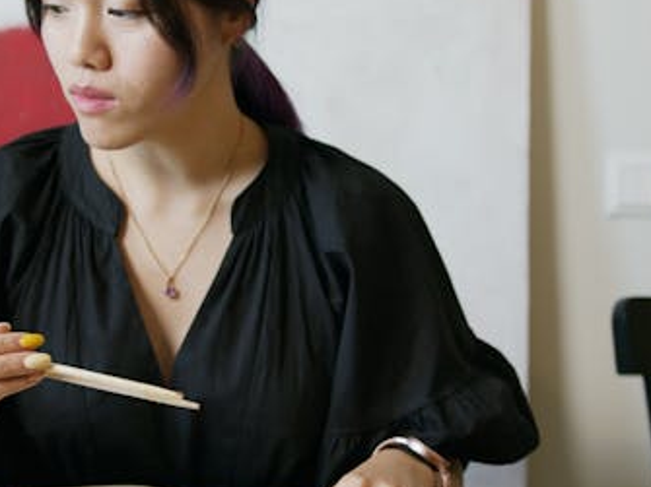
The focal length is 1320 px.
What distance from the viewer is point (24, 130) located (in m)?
2.10

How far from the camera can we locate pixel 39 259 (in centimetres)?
139

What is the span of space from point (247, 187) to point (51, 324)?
26 centimetres

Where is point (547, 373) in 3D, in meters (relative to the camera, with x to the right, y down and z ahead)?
(0.36, 0.21, 2.16)

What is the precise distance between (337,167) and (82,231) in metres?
0.29

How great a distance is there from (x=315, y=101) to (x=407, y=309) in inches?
29.2

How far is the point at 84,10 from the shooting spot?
120cm

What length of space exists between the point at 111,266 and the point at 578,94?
0.99m

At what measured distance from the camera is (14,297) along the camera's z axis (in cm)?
139

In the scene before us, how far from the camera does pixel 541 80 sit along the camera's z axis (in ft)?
6.88

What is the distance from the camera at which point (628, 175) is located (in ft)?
6.92

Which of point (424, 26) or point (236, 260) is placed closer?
point (236, 260)

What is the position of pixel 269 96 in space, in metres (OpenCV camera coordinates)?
(-0.07, -0.17, 1.55)

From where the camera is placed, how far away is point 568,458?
2.18 m

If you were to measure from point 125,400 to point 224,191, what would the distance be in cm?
26

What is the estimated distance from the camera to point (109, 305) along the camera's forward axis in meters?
1.35

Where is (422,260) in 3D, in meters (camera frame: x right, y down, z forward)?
(0.10, 0.02, 1.42)

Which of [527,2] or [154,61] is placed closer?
[154,61]

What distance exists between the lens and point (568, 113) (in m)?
2.10

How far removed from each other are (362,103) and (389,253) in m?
0.69

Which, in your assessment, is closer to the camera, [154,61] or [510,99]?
[154,61]
